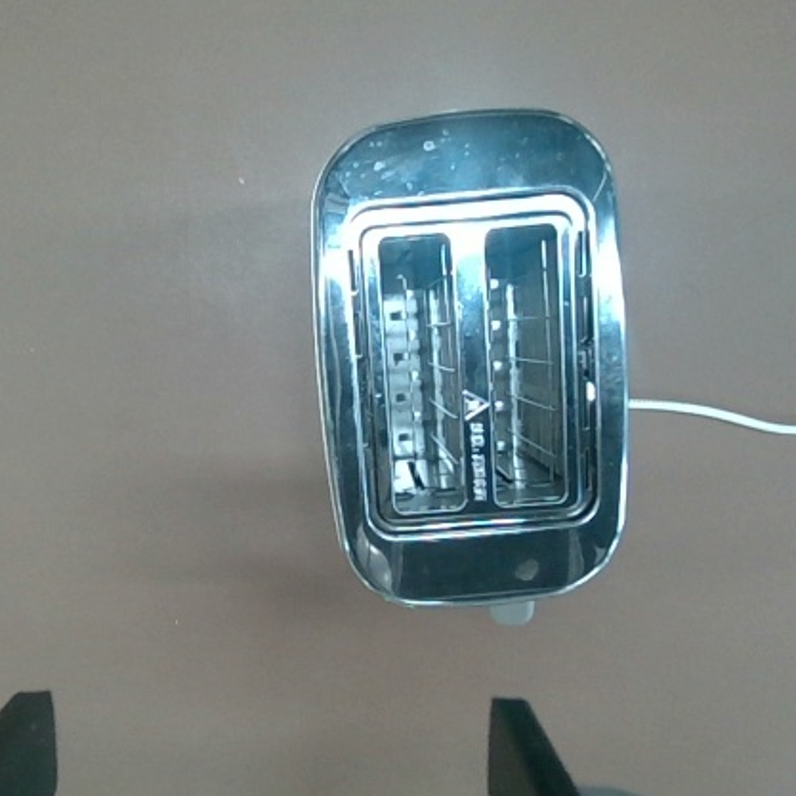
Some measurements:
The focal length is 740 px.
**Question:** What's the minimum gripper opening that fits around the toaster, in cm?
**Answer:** Around 15.4 centimetres, I'd say.

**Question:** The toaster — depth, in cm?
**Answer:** Roughly 38.7 centimetres from the viewpoint.

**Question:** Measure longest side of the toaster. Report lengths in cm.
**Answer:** Roughly 24.9 centimetres.

